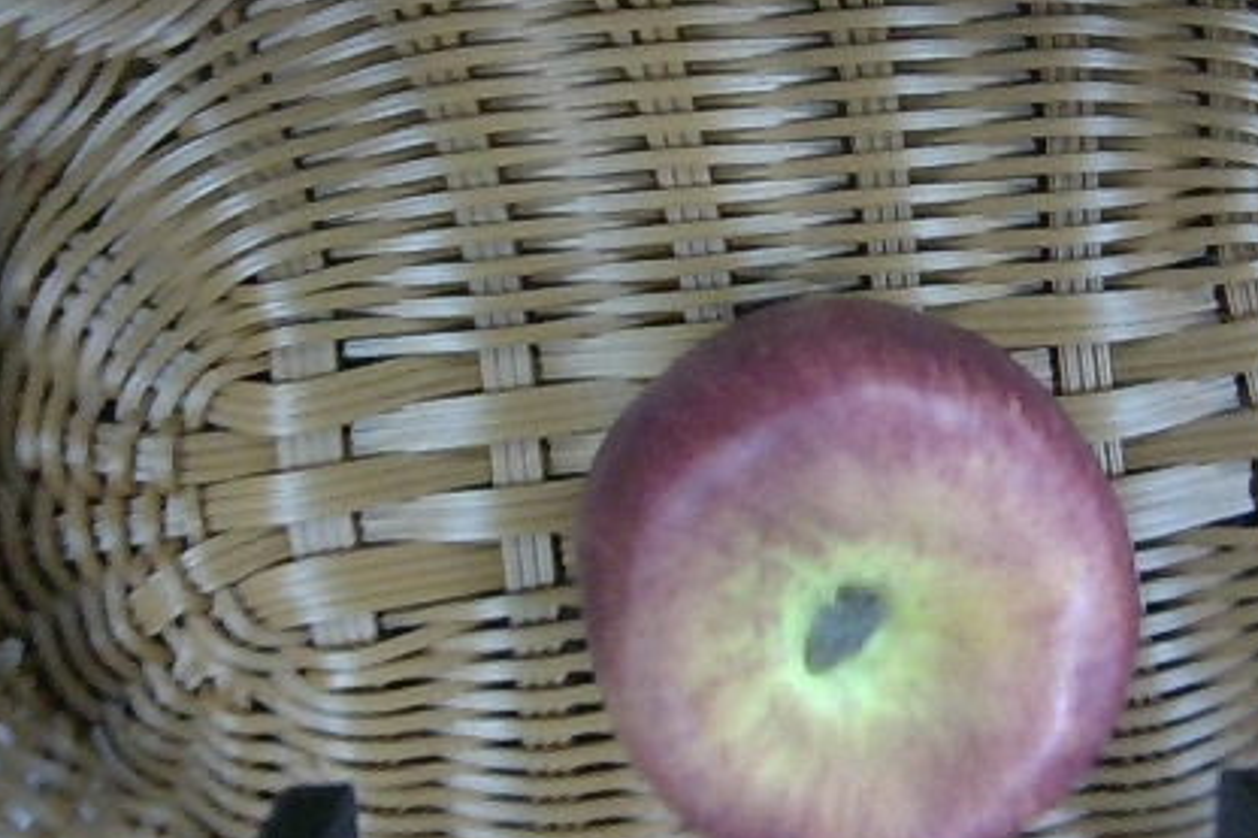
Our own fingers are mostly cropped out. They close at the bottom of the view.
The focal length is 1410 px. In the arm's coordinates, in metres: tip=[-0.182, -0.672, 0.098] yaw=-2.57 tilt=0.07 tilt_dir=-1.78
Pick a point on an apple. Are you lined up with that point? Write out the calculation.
Apple: pixel (860, 582)
Spot straight below the gripper: (768, 770)
Gap right in the picture ≈ 0.012 m
Gap up in the picture ≈ 0.022 m
Picture right, in the arm's axes = (cos(yaw), sin(yaw)) = (cos(-2.57), sin(-2.57)) = (-0.841, -0.541)
Picture up, in the arm's axes = (-sin(yaw), cos(yaw)) = (0.541, -0.841)
Move = gap right × picture right + gap up × picture up = 0.012 × (-0.841, -0.541) + 0.022 × (0.541, -0.841) = (0.002, -0.025) m
Goal = tip + move = (-0.182, -0.672) + (0.002, -0.025) = (-0.180, -0.697) m
Length of the move = √(0.002² + (-0.025)²) = 0.025 m
Lined up (within 0.02 m)? 0.025 ≥ 0.02, so no
